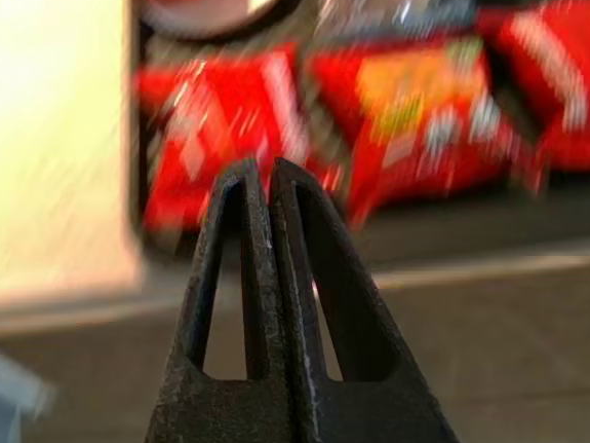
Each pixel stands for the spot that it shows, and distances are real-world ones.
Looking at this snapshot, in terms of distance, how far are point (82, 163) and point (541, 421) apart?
938mm

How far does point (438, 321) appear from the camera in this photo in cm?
119.4

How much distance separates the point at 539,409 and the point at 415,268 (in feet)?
2.872

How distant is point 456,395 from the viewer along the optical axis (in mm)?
1134

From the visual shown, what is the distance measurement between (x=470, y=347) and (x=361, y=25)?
886 mm

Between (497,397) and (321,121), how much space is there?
34.96 inches

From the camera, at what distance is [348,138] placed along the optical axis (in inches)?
13.93

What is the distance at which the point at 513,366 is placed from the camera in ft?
3.760

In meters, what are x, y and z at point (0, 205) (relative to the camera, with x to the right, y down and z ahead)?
(-0.179, -0.010, 0.386)

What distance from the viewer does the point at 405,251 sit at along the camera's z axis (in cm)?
33.7

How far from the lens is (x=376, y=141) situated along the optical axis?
1.106 feet

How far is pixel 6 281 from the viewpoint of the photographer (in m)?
0.360

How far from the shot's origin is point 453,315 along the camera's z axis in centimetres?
119.5

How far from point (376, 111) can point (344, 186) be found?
41mm

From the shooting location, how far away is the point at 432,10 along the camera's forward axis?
37.4 cm

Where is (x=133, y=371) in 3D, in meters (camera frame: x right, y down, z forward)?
(-0.297, 0.273, 1.199)

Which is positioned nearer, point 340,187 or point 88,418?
point 340,187

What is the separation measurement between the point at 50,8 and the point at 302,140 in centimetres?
23.7

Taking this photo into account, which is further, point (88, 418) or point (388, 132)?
point (88, 418)

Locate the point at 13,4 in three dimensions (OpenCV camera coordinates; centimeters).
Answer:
(-20.9, -16.1, 46.8)

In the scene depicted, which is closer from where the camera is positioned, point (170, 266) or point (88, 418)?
point (170, 266)
